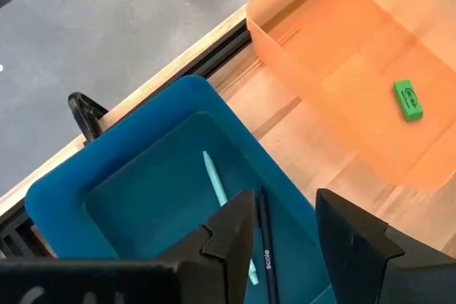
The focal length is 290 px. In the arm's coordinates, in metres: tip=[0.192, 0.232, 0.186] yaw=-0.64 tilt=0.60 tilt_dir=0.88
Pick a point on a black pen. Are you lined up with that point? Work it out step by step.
Black pen: pixel (264, 224)
Going straight down, the gripper lands at: (268, 217)
Offset right in the picture ≈ -0.004 m
Offset up in the picture ≈ -0.007 m
Picture right, in the arm's axes = (cos(yaw), sin(yaw)) = (cos(-0.64), sin(-0.64)) = (0.802, -0.597)
Picture up, in the arm's axes = (-sin(yaw), cos(yaw)) = (0.597, 0.802)
Move = offset right * picture right + offset up * picture up = -0.004 * (0.802, -0.597) + (-0.007) * (0.597, 0.802) = (-0.007, -0.003) m
Goal = tip + move = (0.192, 0.232) + (-0.007, -0.003) = (0.185, 0.229) m
Distance to move = sqrt((-0.007)^2 + (-0.003)^2) = 0.008 m
Lined up (within 0.02 m)? 0.008 < 0.02, so yes
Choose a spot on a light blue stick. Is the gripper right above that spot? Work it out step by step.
Light blue stick: pixel (212, 172)
Going straight down, the gripper lands at: (268, 217)
Offset right in the picture ≈ -0.060 m
Offset up in the picture ≈ 0.047 m
Picture right, in the arm's axes = (cos(yaw), sin(yaw)) = (cos(-0.64), sin(-0.64)) = (0.802, -0.597)
Picture up, in the arm's axes = (-sin(yaw), cos(yaw)) = (0.597, 0.802)
Move = offset right * picture right + offset up * picture up = -0.060 * (0.802, -0.597) + 0.047 * (0.597, 0.802) = (-0.020, 0.074) m
Goal = tip + move = (0.192, 0.232) + (-0.020, 0.074) = (0.172, 0.306) m
Distance to move = sqrt((-0.020)^2 + 0.074^2) = 0.077 m
Lined up (within 0.02 m)? 0.077 >= 0.02, so no
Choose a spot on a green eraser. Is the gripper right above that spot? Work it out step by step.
Green eraser: pixel (405, 93)
Going straight down, the gripper lands at: (268, 217)
Offset right in the picture ≈ 0.163 m
Offset up in the picture ≈ 0.141 m
Picture right, in the arm's axes = (cos(yaw), sin(yaw)) = (cos(-0.64), sin(-0.64)) = (0.802, -0.597)
Picture up, in the arm's axes = (-sin(yaw), cos(yaw)) = (0.597, 0.802)
Move = offset right * picture right + offset up * picture up = 0.163 * (0.802, -0.597) + 0.141 * (0.597, 0.802) = (0.215, 0.016) m
Goal = tip + move = (0.192, 0.232) + (0.215, 0.016) = (0.407, 0.248) m
Distance to move = sqrt(0.215^2 + 0.016^2) = 0.216 m
Lined up (within 0.02 m)? 0.216 >= 0.02, so no
